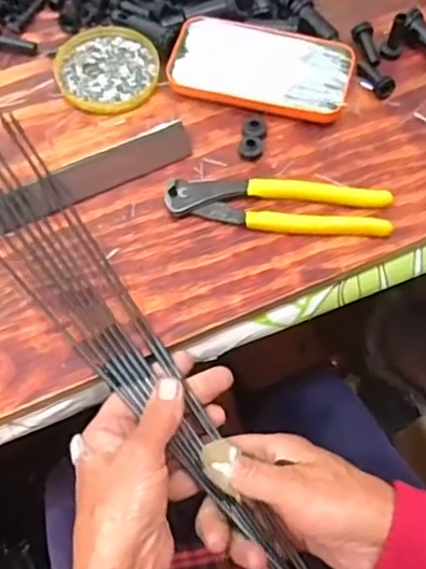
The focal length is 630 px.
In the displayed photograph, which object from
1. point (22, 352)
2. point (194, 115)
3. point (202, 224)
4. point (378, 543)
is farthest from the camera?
point (194, 115)

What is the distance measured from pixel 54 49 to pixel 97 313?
254mm

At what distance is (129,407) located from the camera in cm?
40.4

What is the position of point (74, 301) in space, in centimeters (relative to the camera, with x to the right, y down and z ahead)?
(-9.5, 1.2, 43.9)

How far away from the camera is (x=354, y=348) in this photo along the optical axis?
1222 mm

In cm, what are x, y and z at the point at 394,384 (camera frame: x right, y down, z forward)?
(34.4, 18.9, 117.4)

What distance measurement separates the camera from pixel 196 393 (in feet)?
1.352

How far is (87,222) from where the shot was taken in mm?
480

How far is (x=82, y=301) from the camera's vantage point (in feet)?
1.441

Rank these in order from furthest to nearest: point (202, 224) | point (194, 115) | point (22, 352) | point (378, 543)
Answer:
point (194, 115), point (202, 224), point (22, 352), point (378, 543)

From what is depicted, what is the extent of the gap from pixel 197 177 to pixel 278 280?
0.110m

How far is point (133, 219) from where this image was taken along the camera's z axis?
18.85 inches

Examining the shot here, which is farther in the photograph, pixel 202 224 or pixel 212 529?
pixel 202 224

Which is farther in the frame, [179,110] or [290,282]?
[179,110]

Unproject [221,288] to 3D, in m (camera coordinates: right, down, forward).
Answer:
(0.006, 0.003, 0.447)

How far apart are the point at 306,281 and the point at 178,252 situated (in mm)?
96

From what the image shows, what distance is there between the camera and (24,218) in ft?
1.535

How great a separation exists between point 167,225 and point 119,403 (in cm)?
14.2

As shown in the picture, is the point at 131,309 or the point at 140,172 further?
the point at 140,172

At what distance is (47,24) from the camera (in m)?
0.570

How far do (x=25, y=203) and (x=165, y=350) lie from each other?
0.153 metres

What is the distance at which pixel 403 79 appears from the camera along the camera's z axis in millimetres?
540

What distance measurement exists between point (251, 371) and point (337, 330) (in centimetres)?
19.2
